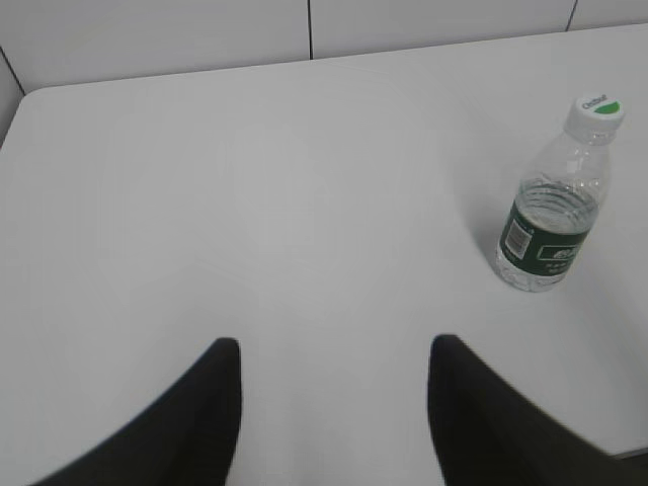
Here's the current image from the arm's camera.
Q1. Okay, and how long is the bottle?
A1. 16cm

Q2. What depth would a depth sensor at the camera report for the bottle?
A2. 37cm

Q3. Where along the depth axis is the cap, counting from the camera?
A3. 34cm

